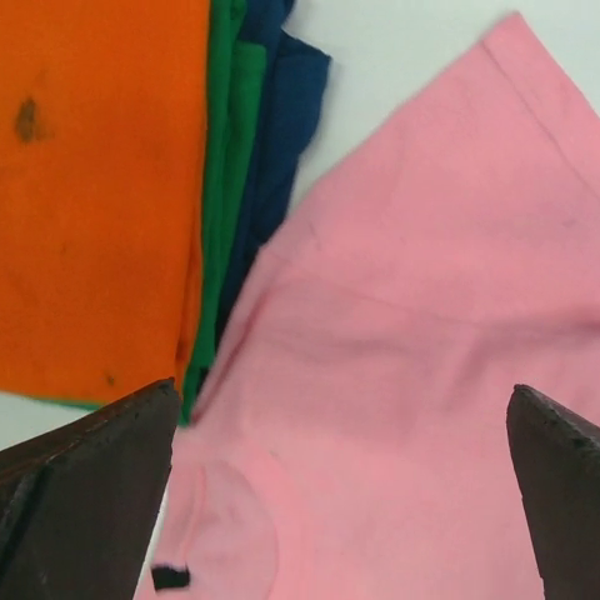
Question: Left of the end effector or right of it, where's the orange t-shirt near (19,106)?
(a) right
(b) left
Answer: b

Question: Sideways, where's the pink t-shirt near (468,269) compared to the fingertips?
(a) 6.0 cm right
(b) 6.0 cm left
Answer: a

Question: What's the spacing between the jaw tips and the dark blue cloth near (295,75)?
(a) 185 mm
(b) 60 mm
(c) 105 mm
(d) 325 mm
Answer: a

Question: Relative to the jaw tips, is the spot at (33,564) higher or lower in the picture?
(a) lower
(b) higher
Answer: a

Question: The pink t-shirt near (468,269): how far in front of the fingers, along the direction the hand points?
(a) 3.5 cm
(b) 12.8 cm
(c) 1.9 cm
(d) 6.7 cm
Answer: b

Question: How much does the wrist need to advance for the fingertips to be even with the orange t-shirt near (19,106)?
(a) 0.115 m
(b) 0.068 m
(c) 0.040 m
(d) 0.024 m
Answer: a

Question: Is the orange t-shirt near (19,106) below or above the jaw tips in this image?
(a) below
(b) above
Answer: b

